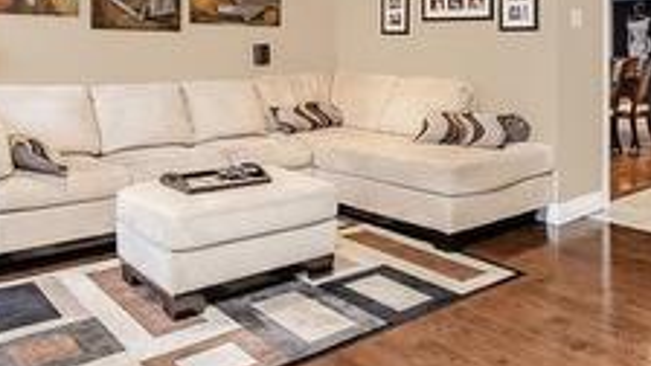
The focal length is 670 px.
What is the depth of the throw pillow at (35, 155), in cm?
342.4
